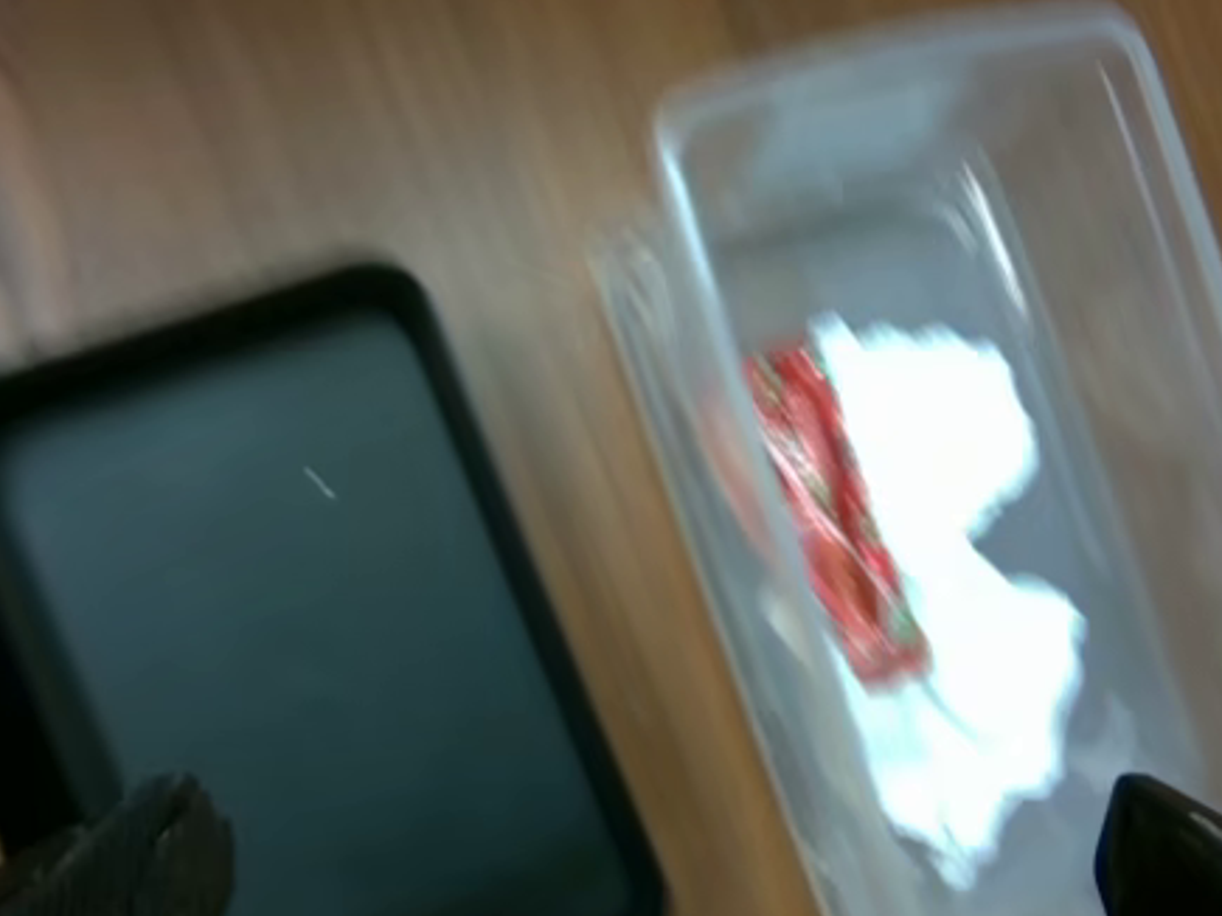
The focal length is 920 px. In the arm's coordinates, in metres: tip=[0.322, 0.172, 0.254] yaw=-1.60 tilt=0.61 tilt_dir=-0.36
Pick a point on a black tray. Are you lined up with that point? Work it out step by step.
Black tray: pixel (209, 563)
Spot straight below the gripper: (506, 658)
Offset right in the image ≈ -0.110 m
Offset up in the image ≈ 0.035 m
Image right, in the arm's axes = (cos(yaw), sin(yaw)) = (cos(-1.60), sin(-1.60)) = (-0.029, -1.000)
Image up, in the arm's axes = (-sin(yaw), cos(yaw)) = (1.000, -0.029)
Move = offset right × image right + offset up × image up = -0.110 × (-0.029, -1.000) + 0.035 × (1.000, -0.029) = (0.038, 0.109) m
Target = tip + move = (0.322, 0.172) + (0.038, 0.109) = (0.360, 0.281) m
Distance to move = √(0.038² + 0.109²) = 0.115 m
Lined up (within 0.02 m)? 0.115 ≥ 0.02, so no
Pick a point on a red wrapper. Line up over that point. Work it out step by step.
Red wrapper: pixel (852, 568)
Spot straight below the gripper: (506, 658)
Offset right in the image ≈ 0.126 m
Offset up in the image ≈ 0.037 m
Image right, in the arm's axes = (cos(yaw), sin(yaw)) = (cos(-1.60), sin(-1.60)) = (-0.029, -1.000)
Image up, in the arm's axes = (-sin(yaw), cos(yaw)) = (1.000, -0.029)
Move = offset right × image right + offset up × image up = 0.126 × (-0.029, -1.000) + 0.037 × (1.000, -0.029) = (0.033, -0.127) m
Target = tip + move = (0.322, 0.172) + (0.033, -0.127) = (0.355, 0.045) m
Distance to move = √(0.033² + (-0.127)²) = 0.131 m
Lined up already (within 0.02 m)? 0.131 ≥ 0.02, so no
